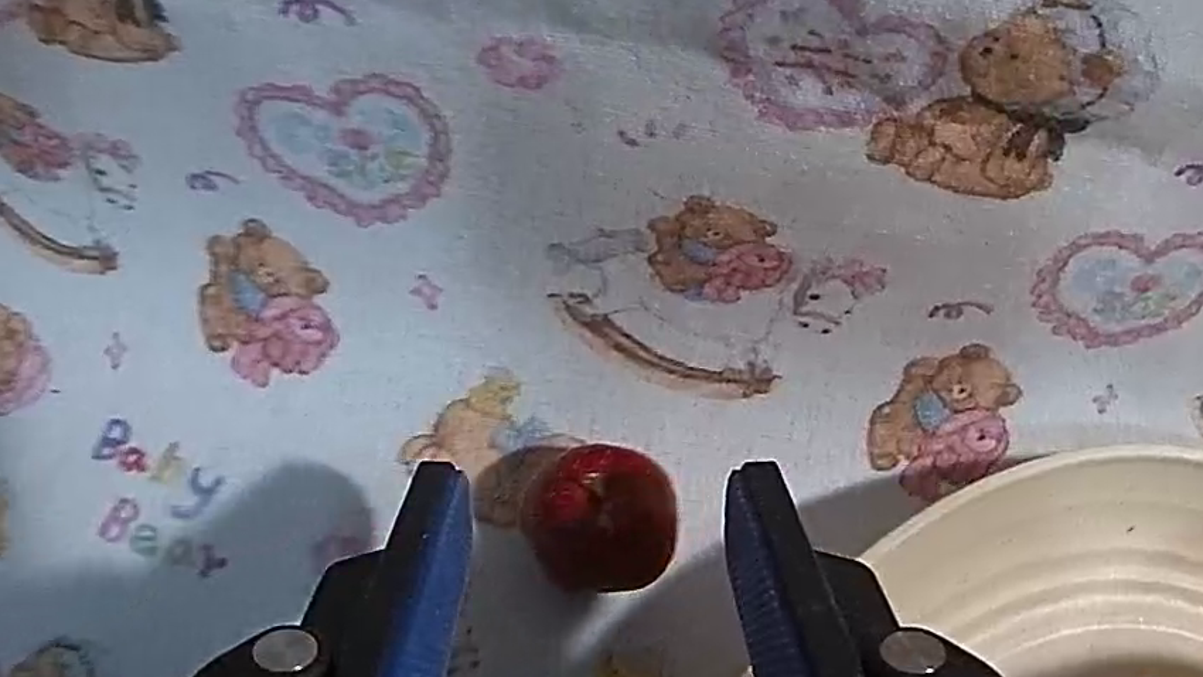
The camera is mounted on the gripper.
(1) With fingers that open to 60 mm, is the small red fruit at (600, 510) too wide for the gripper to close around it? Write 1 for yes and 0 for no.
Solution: 0
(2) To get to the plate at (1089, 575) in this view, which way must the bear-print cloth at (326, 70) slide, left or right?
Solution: Right.
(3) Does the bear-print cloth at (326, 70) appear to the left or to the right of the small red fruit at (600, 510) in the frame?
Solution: Left.
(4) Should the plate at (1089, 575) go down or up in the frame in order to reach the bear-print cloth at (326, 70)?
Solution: Up.
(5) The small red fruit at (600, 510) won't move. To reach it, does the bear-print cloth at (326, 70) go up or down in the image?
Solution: Down.
